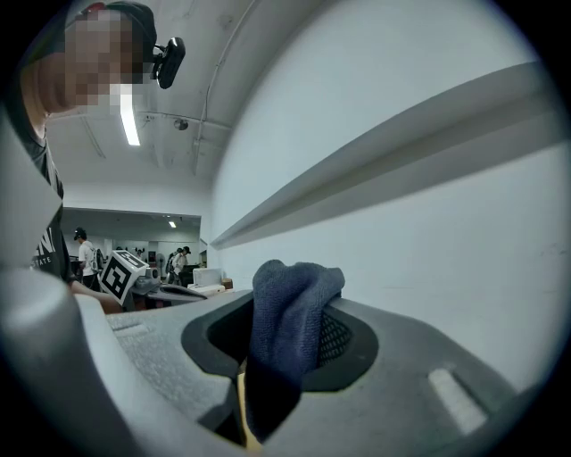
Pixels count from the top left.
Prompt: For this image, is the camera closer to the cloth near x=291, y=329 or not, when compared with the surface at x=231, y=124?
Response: yep

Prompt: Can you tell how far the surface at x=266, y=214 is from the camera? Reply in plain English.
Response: Relative to the camera, the surface at x=266, y=214 sits at a depth of 0.95 m.

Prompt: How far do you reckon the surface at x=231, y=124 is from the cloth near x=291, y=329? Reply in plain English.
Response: The distance separating the surface at x=231, y=124 and the cloth near x=291, y=329 is roughly 2.42 m.

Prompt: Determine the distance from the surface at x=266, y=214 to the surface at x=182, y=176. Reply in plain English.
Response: The estimated distance from the surface at x=182, y=176 to the surface at x=266, y=214 is 2.92 m.

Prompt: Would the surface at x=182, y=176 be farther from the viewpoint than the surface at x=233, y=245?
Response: yep

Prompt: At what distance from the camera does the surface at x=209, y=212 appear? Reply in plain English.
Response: The surface at x=209, y=212 appears at a camera distance of 2.81 m.

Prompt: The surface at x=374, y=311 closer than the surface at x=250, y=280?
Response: yep

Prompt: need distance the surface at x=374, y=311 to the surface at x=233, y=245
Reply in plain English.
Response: The Euclidean distance from the surface at x=374, y=311 to the surface at x=233, y=245 measures 1.77 m.

